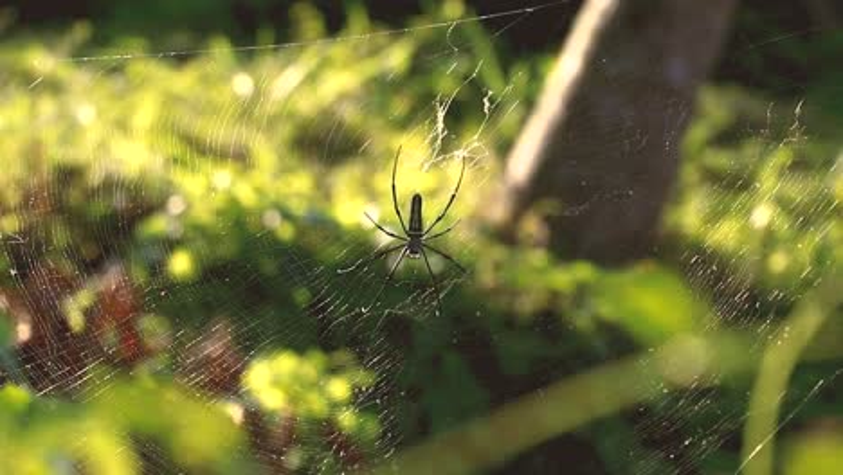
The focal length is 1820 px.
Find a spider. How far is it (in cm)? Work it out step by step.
Location: (413, 236)
Edge pixels: (368, 310), (463, 155)
Span in the image = √((463 - 368)² + (310 - 155)²) = 182 px
Actual span ≈ 13.0 cm
Depth = focal length · actual span / span in the image = 1820 · 13.0 / 182 = 130.0 cm
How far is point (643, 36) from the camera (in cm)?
135.3
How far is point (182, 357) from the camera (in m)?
1.287
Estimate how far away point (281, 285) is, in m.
1.335
